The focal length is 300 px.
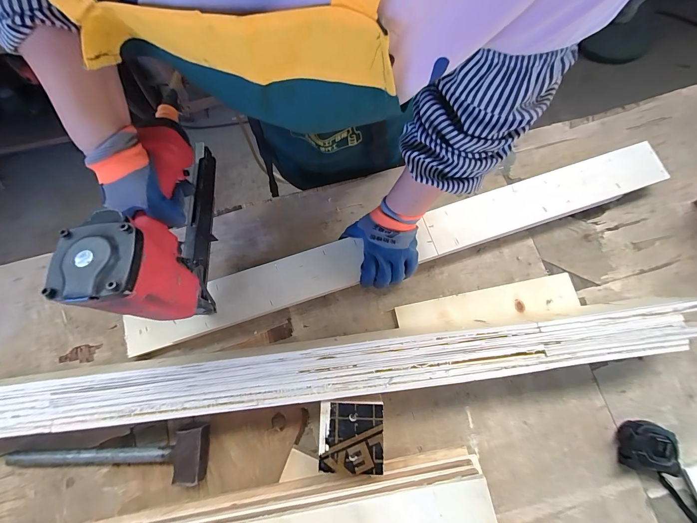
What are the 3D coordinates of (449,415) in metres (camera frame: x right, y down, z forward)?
(0.160, 0.245, 0.472)

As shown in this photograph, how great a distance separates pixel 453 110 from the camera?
309 millimetres

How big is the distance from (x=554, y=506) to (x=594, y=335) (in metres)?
0.26

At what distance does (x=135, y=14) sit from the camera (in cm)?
19.5

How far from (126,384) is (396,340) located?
390 millimetres

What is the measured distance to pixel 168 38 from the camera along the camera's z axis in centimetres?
20.9

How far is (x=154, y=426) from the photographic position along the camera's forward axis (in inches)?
19.28

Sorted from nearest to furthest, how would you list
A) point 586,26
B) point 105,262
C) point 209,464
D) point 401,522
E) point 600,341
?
point 586,26, point 105,262, point 401,522, point 600,341, point 209,464

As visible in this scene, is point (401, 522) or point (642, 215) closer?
point (401, 522)

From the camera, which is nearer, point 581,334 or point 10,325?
point 581,334

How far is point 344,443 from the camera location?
0.41 metres

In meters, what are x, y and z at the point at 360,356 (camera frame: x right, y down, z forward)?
(0.017, 0.133, 0.420)

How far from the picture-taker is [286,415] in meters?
0.49

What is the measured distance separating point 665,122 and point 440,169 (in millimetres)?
611

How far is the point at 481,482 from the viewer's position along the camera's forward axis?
1.204 feet

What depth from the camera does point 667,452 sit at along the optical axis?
0.41 m

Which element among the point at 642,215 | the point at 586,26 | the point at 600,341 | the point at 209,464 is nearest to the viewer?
the point at 586,26

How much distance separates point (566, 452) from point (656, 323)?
227 millimetres

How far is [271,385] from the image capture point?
415 mm

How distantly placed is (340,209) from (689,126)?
69.0 centimetres

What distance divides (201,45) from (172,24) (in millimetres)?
19

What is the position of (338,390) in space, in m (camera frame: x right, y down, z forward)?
(-0.014, 0.179, 0.413)

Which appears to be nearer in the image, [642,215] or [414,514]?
[414,514]
